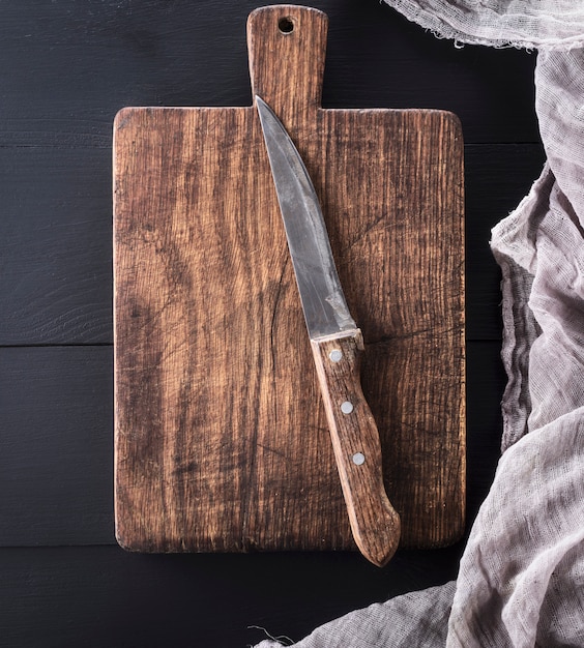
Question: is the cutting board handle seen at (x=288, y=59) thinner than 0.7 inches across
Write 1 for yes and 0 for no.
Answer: 0

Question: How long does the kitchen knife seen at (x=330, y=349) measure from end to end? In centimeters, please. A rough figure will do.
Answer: 27 centimeters

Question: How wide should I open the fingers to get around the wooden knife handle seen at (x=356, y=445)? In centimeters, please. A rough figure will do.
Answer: 2 centimeters

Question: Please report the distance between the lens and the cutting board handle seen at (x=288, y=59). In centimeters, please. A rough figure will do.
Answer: 64 centimeters

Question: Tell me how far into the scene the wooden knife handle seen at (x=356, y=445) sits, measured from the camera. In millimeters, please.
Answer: 623 millimeters

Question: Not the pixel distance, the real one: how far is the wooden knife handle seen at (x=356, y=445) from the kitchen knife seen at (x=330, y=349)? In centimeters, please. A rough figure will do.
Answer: 5 centimeters

